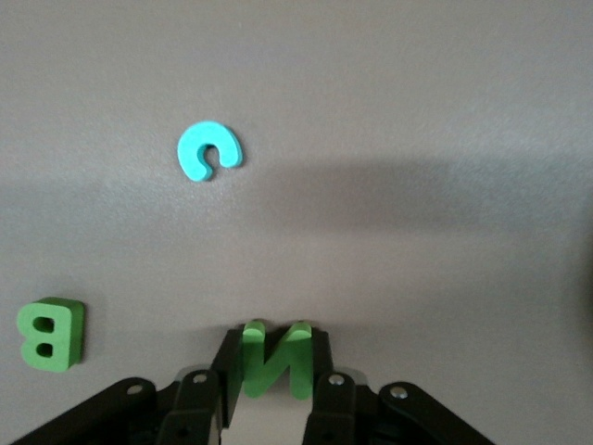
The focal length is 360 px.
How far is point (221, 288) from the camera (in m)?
0.160
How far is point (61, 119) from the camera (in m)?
0.153
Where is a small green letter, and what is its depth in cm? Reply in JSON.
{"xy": [50, 322], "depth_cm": 16.2}
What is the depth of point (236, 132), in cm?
15.1
